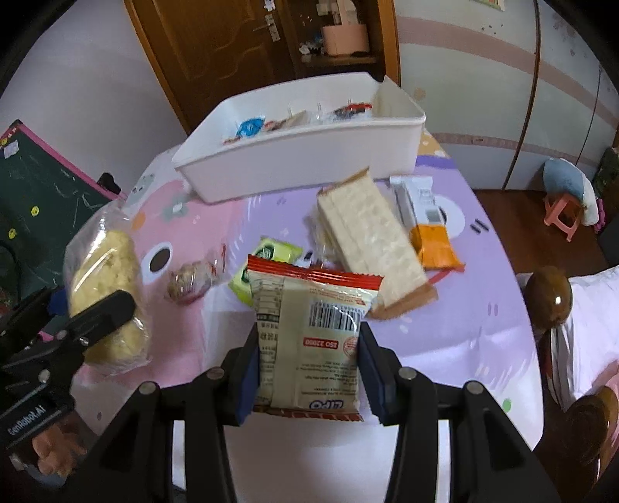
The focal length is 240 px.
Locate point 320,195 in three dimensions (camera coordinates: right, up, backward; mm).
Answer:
(9, 63, -205)

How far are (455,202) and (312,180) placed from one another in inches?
7.01

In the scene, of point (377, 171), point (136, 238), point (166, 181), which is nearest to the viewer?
point (377, 171)

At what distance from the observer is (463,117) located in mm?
723

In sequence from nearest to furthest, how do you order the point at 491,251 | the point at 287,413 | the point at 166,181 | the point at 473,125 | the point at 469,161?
the point at 287,413 < the point at 491,251 < the point at 166,181 < the point at 473,125 < the point at 469,161

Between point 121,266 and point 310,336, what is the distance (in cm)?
11.3

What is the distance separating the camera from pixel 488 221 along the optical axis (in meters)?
0.213

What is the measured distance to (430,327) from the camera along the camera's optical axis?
17.4 cm

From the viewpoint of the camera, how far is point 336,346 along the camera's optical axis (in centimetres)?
10.4

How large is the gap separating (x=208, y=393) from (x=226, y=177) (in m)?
0.266

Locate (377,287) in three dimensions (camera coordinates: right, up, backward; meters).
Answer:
(0.035, -0.011, -0.119)

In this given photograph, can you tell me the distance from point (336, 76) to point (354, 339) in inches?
17.44

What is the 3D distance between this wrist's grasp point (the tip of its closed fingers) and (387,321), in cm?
8.5

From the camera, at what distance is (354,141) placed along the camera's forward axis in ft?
0.731

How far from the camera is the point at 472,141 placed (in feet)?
2.689

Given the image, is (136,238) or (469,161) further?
(469,161)

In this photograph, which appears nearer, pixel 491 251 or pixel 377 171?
pixel 491 251

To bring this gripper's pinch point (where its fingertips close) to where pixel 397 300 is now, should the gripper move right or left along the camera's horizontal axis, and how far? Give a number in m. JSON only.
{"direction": "right", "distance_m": 0.067}

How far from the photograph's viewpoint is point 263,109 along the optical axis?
1.276ft

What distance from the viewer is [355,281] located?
116 mm

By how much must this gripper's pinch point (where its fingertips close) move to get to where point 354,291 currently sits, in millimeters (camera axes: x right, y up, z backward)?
(21, 24, 14)

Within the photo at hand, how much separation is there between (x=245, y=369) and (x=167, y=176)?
1.643 ft

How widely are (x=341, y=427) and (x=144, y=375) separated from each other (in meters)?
0.215

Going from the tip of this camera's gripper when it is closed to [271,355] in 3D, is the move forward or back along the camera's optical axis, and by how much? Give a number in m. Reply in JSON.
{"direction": "back", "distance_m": 0.028}

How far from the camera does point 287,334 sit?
10.4 centimetres

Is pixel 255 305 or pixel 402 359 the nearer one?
pixel 255 305

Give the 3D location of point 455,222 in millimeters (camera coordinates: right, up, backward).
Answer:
(159, 49, -221)
